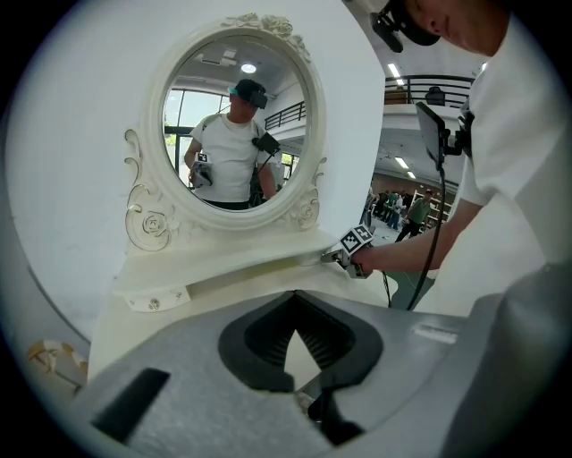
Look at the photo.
In camera coordinates, the surface at (164, 217) has a depth of 271 mm.
Seen from the camera, of the surface at (281, 211) and the surface at (178, 318) the further one is the surface at (281, 211).
The image puts the surface at (380, 285) at a depth of 459 mm.
In this photo, of the surface at (377, 278) and the surface at (389, 181), the one closer to the camera is the surface at (377, 278).
Along the camera's viewing axis, the surface at (249, 216) is 417 mm out.
